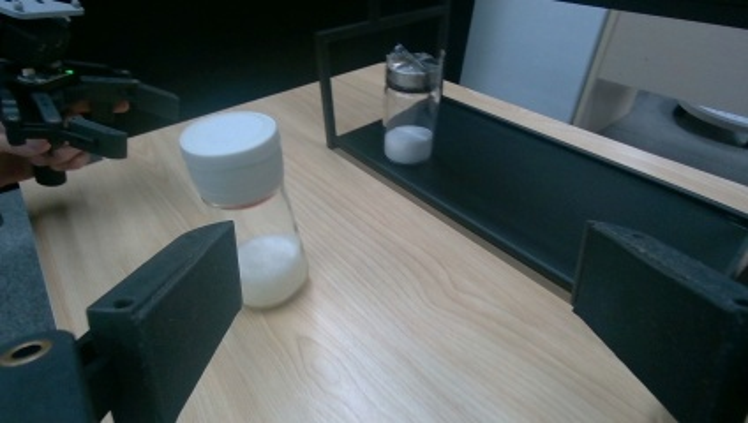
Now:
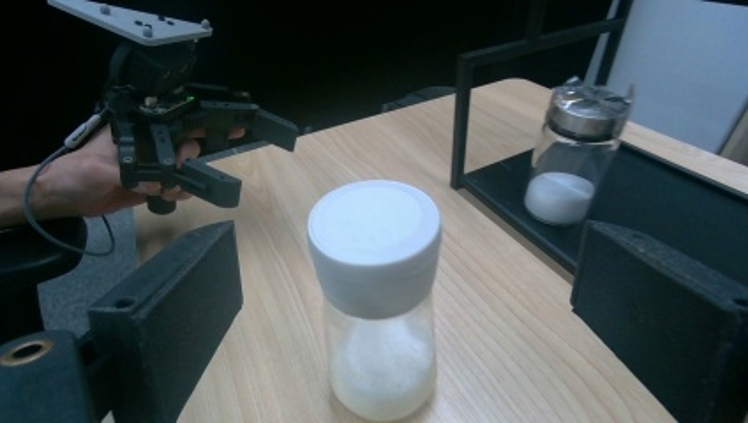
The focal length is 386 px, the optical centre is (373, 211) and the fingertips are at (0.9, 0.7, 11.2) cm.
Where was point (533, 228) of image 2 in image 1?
[391, 169]
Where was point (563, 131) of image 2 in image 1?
[396, 86]
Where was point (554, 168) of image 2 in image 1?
[401, 121]
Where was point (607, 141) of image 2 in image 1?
[429, 93]
